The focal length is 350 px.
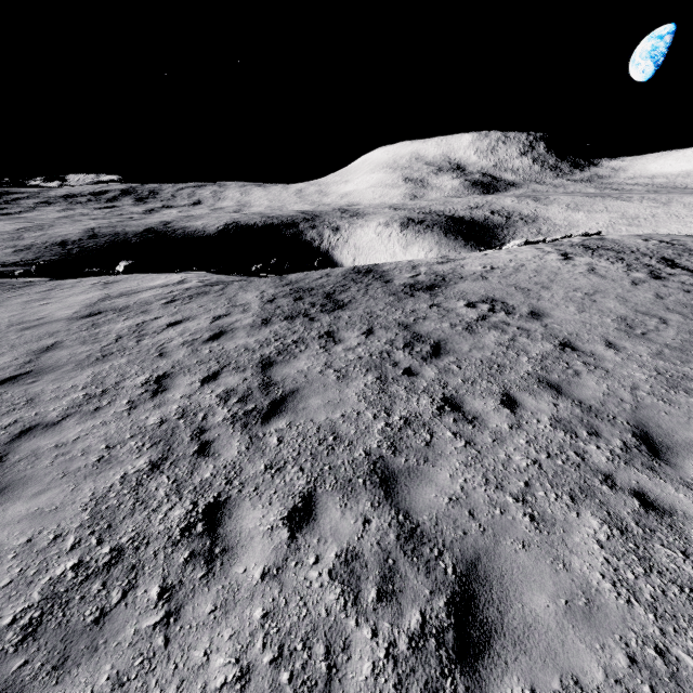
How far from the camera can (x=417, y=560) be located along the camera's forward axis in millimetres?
3535

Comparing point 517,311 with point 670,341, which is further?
point 517,311

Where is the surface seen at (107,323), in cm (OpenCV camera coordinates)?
(-727, -71, 1055)

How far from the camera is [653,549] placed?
358cm

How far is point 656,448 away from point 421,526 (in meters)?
3.79

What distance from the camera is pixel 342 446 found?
16.9 feet

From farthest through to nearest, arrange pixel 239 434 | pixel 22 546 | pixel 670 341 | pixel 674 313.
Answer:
pixel 674 313 → pixel 670 341 → pixel 239 434 → pixel 22 546

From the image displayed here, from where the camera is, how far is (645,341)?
8375mm

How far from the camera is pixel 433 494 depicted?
4.32 meters

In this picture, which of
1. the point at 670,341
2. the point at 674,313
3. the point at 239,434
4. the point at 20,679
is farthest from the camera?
the point at 674,313

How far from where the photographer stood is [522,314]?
1037 centimetres

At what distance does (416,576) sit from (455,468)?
1.66 m

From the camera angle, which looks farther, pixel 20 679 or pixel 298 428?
pixel 298 428

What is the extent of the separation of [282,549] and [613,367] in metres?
7.39

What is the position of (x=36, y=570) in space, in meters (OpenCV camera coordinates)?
(-3.12, 2.25, 3.49)

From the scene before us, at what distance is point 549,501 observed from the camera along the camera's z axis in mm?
4180

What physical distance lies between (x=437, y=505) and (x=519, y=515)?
915mm

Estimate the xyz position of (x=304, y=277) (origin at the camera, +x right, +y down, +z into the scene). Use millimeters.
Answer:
(-1879, -3099, 15617)

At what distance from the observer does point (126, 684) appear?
2.66 m

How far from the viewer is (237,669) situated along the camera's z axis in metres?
2.73

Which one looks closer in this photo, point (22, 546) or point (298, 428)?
point (22, 546)

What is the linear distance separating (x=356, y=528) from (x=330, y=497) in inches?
21.1

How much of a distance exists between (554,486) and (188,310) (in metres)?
11.1
